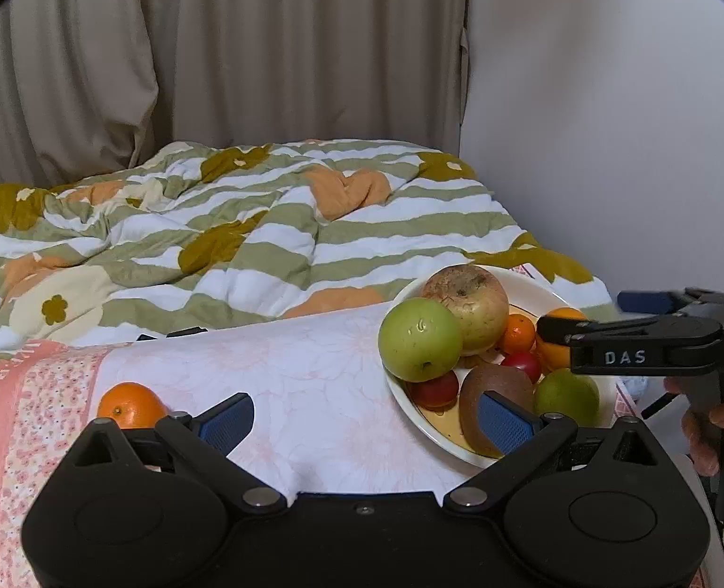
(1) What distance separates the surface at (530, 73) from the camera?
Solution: 0.774 m.
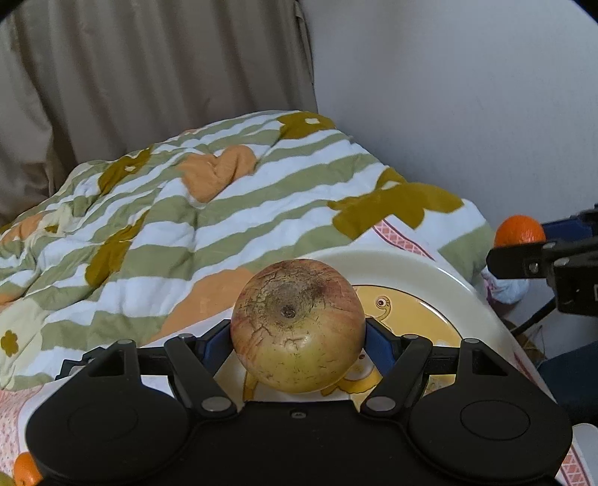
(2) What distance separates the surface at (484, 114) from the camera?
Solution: 0.463 m.
